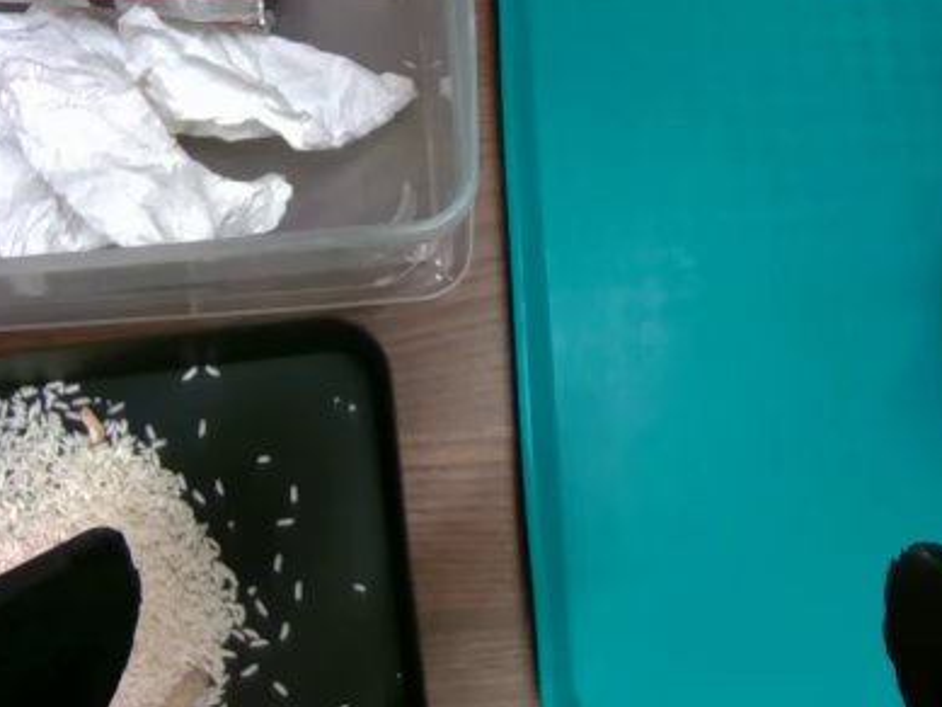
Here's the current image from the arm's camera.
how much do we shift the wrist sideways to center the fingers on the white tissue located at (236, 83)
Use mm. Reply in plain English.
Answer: The horizontal offset in the image from the tool tip to the white tissue located at (236, 83) is 106 millimetres to the left.
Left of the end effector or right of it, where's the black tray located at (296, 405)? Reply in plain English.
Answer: Compared with the jaws, the black tray located at (296, 405) is off to the left.
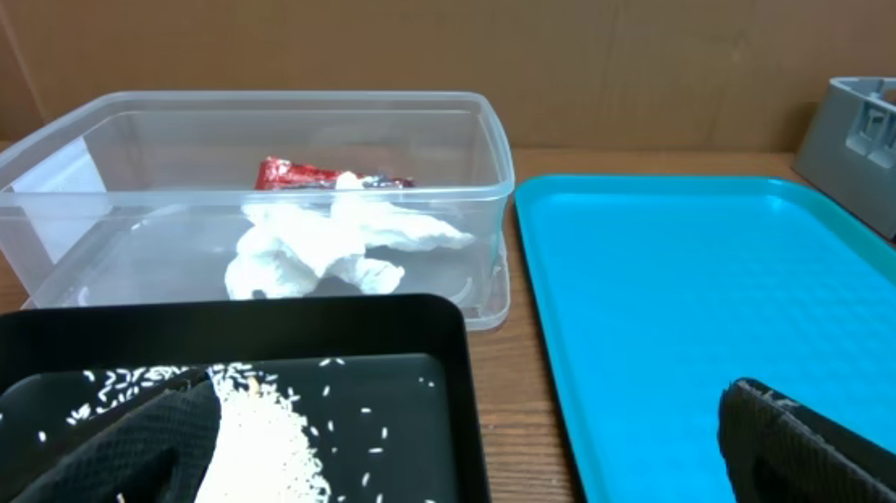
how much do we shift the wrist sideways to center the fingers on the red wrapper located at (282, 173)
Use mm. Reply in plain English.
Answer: The horizontal offset in the image from the tool tip to the red wrapper located at (282, 173) is 156 millimetres to the left.
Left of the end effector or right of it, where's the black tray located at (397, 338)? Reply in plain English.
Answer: Compared with the jaws, the black tray located at (397, 338) is off to the left.
